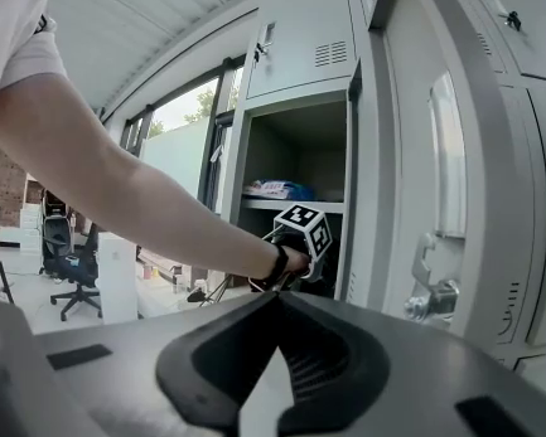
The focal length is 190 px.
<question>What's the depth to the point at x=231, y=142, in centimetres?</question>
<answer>Roughly 41.6 centimetres.</answer>
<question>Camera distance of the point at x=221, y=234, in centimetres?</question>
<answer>Roughly 24.3 centimetres.</answer>
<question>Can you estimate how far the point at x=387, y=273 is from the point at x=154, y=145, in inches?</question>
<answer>Roughly 107.8 inches.</answer>
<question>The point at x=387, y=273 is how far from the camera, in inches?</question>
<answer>Roughly 5.9 inches.</answer>
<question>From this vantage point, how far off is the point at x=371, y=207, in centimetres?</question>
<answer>Roughly 16.9 centimetres.</answer>
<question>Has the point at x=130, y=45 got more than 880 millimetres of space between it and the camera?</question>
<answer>Yep.</answer>
